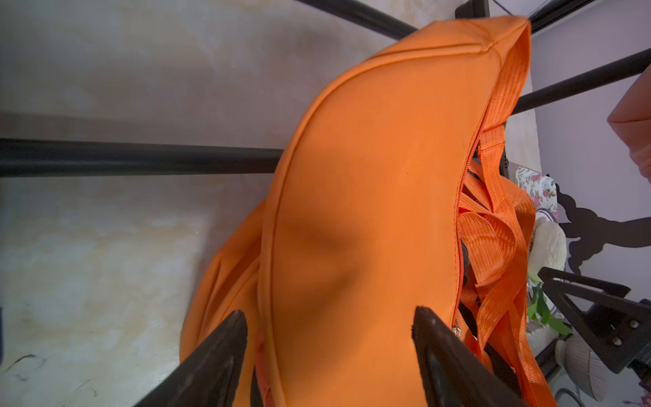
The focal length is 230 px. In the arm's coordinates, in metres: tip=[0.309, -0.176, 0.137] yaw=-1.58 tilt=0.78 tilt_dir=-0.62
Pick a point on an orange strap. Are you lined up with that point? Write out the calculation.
Orange strap: at (496, 208)
Going straight down, the gripper lands at: (258, 275)
Offset right in the image ≈ 0.257 m
Offset up in the image ≈ 0.061 m
Image right, in the arm's axes = (cos(yaw), sin(yaw)) = (cos(-1.58), sin(-1.58)) = (-0.009, -1.000)
Image up, in the arm's axes = (-sin(yaw), cos(yaw)) = (1.000, -0.009)
Move = offset right * image right + offset up * image up = 0.257 * (-0.009, -1.000) + 0.061 * (1.000, -0.009) = (0.059, -0.258) m
New position = tip + move = (0.309, -0.176) + (0.059, -0.258) = (0.368, -0.434) m
Distance to move = sqrt(0.059^2 + (-0.258)^2) = 0.265 m
Lined up (within 0.02 m)? 0.265 >= 0.02, so no
